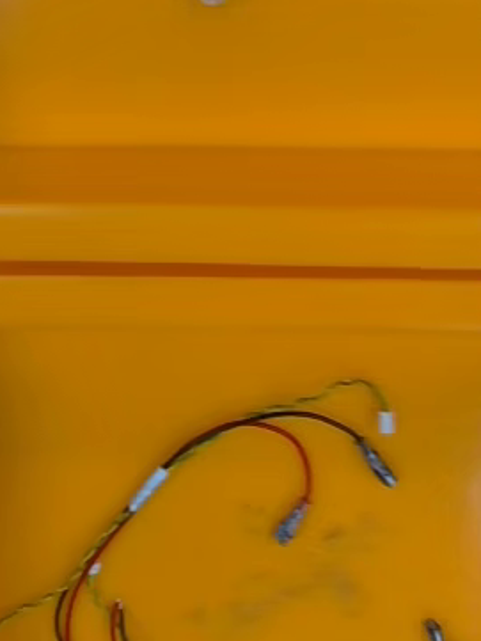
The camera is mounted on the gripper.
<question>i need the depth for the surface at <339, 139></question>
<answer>22.8 centimeters</answer>
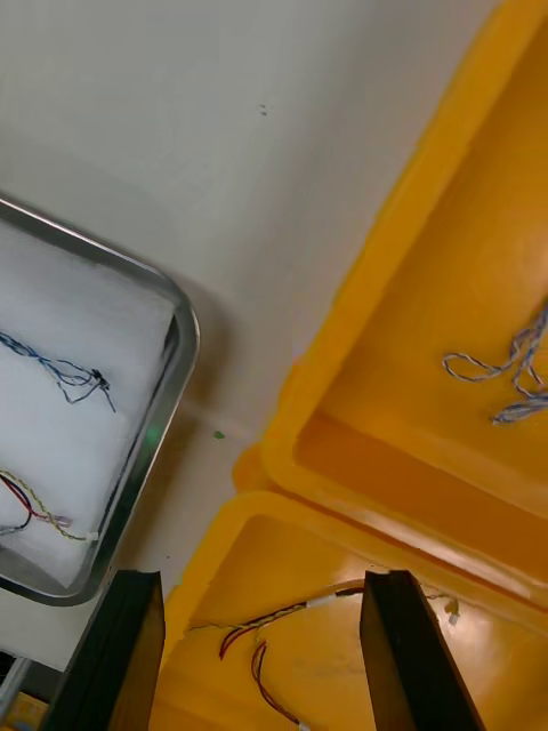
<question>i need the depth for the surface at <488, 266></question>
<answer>24.3 centimeters</answer>
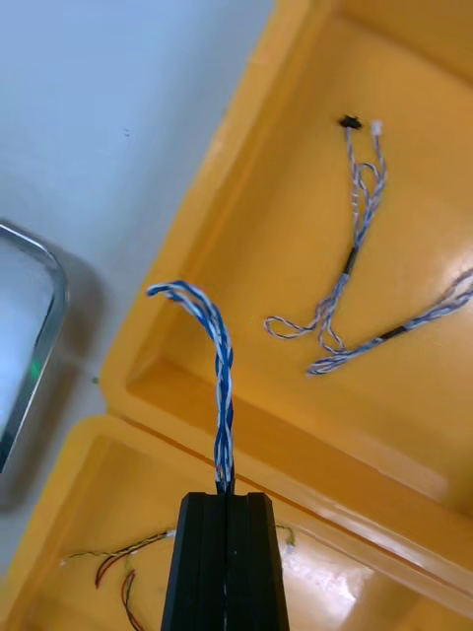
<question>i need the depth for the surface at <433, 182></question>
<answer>26.1 centimeters</answer>
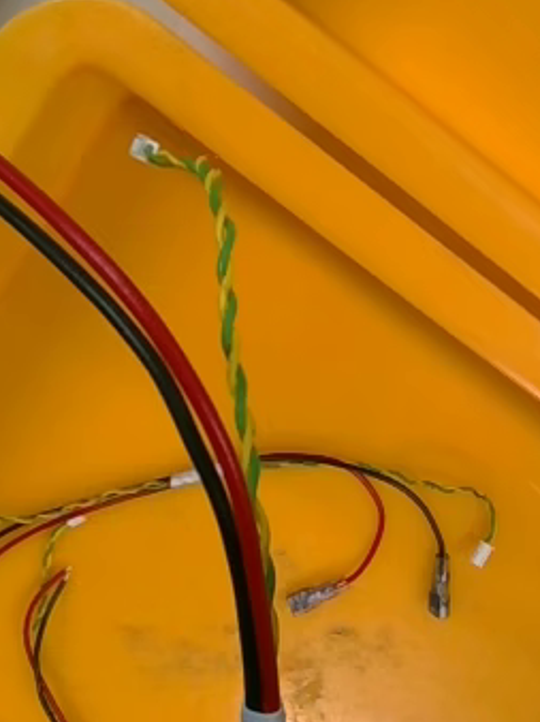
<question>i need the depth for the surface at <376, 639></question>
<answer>29.7 centimeters</answer>
